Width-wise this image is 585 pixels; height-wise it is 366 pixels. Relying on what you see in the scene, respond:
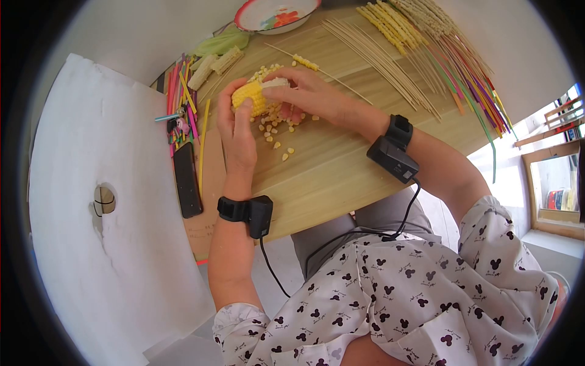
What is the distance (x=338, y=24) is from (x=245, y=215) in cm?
44.7

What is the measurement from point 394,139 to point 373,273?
0.19 m

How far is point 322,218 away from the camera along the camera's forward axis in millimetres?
312

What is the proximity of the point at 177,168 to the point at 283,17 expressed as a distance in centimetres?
45.6

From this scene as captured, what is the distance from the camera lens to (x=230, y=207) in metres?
0.27

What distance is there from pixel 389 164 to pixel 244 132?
0.617 ft

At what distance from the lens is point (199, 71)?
341mm

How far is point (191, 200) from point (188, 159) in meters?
0.09

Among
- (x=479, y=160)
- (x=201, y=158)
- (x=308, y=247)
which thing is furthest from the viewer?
(x=308, y=247)

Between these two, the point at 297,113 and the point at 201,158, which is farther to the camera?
the point at 201,158

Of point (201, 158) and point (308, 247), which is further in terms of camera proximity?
point (308, 247)

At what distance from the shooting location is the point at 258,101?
0.798 feet

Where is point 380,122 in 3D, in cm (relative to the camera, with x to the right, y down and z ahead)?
(9.8, -7.9, 22.9)

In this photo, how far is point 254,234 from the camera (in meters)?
0.29

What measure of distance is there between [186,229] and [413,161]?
0.46 meters

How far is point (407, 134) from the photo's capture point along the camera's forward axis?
0.724ft

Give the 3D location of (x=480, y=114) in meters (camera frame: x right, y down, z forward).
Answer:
(0.355, -0.137, 0.240)

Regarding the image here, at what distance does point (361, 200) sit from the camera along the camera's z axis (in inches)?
11.78

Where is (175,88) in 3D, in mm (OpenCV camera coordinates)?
(-362, -254, 370)

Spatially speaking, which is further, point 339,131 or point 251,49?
point 251,49

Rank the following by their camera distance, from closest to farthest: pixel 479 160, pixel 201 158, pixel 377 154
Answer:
pixel 377 154 < pixel 479 160 < pixel 201 158

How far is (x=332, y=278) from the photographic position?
27.0 centimetres

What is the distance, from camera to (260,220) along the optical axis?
0.28m
